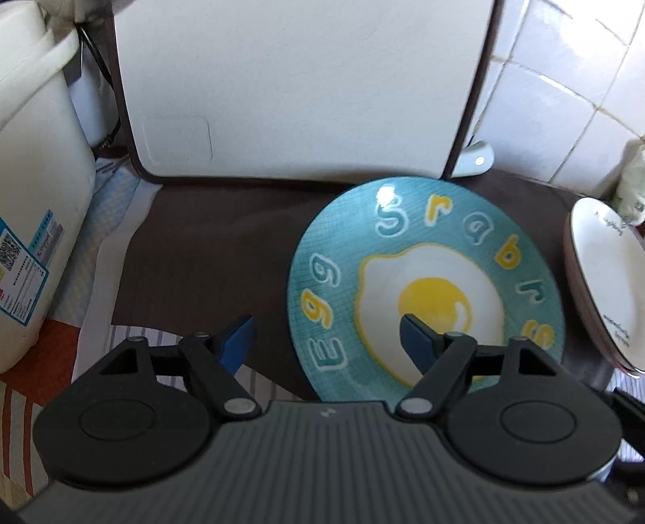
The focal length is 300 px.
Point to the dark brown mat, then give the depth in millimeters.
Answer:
[210,250], 209 millimeters

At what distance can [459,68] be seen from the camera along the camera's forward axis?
172 mm

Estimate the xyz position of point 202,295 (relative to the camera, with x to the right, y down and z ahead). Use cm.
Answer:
(-8.3, 3.1, 18.9)

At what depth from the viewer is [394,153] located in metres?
0.230

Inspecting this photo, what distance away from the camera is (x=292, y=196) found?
0.245 m

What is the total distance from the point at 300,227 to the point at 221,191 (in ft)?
0.252

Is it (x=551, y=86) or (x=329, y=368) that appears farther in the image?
(x=551, y=86)

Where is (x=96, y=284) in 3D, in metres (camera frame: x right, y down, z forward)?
(-0.175, 0.027, 0.180)

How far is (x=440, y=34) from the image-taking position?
0.505 ft

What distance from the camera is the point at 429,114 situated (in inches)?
7.95

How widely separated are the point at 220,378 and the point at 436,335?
0.259ft

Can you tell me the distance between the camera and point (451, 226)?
0.760 ft

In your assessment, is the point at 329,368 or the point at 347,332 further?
the point at 347,332

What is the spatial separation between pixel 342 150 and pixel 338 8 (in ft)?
0.368

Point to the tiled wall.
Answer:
(564, 81)

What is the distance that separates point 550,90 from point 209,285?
1.202 feet

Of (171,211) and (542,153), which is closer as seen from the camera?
(171,211)

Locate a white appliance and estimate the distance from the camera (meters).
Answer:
(298, 85), 0.188 meters

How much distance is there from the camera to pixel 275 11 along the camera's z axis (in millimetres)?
146

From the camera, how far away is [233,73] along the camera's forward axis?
17.9 centimetres

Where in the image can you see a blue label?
(42,233)
